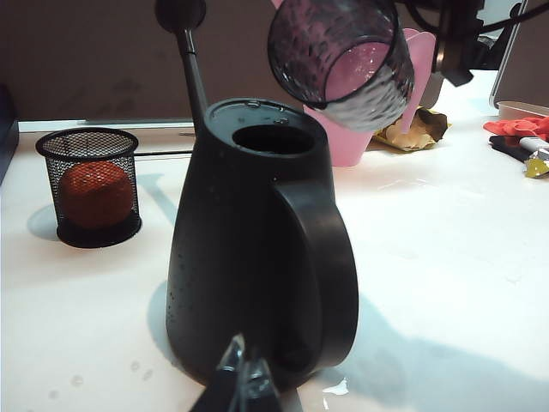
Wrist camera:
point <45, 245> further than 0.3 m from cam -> yes
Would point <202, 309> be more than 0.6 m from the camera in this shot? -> no
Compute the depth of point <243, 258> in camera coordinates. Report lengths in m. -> about 0.226 m
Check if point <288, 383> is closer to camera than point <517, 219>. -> yes
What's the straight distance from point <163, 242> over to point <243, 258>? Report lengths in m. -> about 0.217 m
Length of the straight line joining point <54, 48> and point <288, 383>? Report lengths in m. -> about 0.608 m
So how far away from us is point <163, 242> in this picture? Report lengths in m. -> about 0.417 m
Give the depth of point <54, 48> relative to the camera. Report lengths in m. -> about 0.601 m
